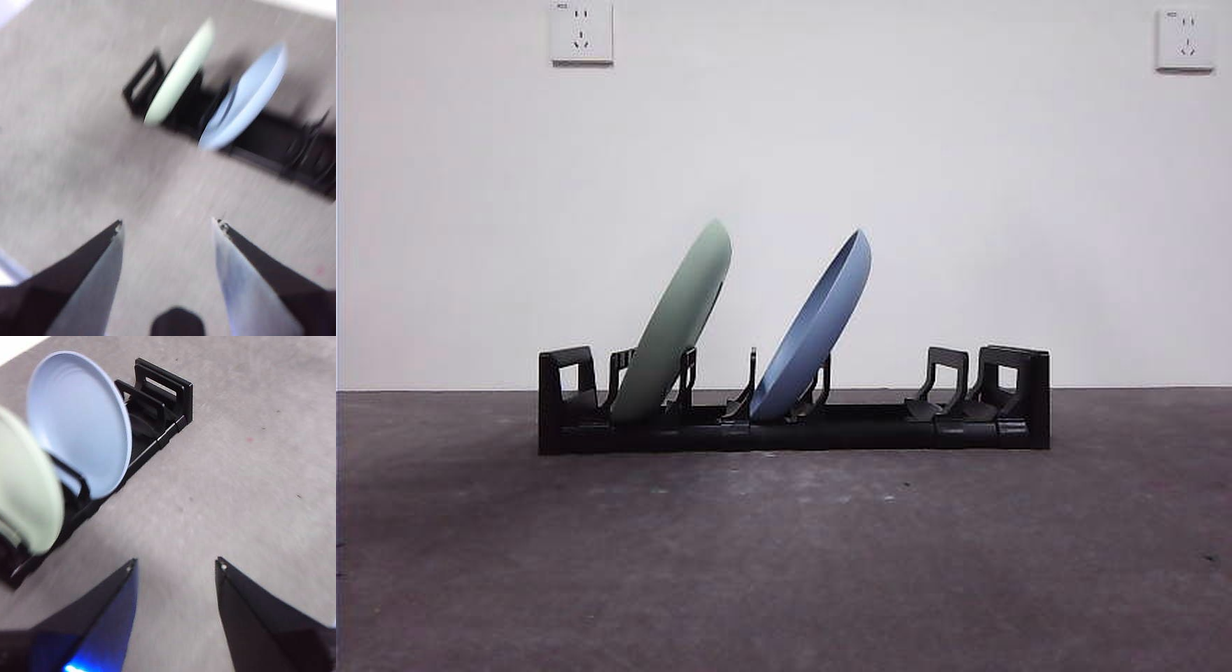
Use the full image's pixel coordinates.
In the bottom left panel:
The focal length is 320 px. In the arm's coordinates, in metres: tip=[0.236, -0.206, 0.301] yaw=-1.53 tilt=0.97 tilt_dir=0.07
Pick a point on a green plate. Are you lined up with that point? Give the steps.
Green plate: at (7, 473)
Spot straight below the gripper: (190, 670)
Gap right in the image ≈ -0.230 m
Gap up in the image ≈ 0.221 m
Image right, in the arm's axes = (cos(yaw), sin(yaw)) = (cos(-1.53), sin(-1.53)) = (0.041, -0.999)
Image up, in the arm's axes = (-sin(yaw), cos(yaw)) = (0.999, 0.041)
Move = gap right × image right + gap up × image up = -0.230 × (0.041, -0.999) + 0.221 × (0.999, 0.041) = (0.211, 0.239) m
Goal = tip + move = (0.236, -0.206) + (0.211, 0.239) = (0.447, 0.033) m
Distance to move = √(0.211² + 0.239²) = 0.319 m
Lined up (within 0.02 m)? 0.319 ≥ 0.02, so no
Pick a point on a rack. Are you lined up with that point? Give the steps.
Rack: at (157, 403)
Spot straight below the gripper: (190, 670)
Gap right in the image ≈ -0.037 m
Gap up in the image ≈ 0.358 m
Image right, in the arm's axes = (cos(yaw), sin(yaw)) = (cos(-1.53), sin(-1.53)) = (0.041, -0.999)
Image up, in the arm's axes = (-sin(yaw), cos(yaw)) = (0.999, 0.041)
Move = gap right × image right + gap up × image up = -0.037 × (0.041, -0.999) + 0.358 × (0.999, 0.041) = (0.356, 0.052) m
Goal = tip + move = (0.236, -0.206) + (0.356, 0.052) = (0.592, -0.154) m
Distance to move = √(0.356² + 0.052²) = 0.360 m
Lined up (within 0.02 m)? 0.360 ≥ 0.02, so no
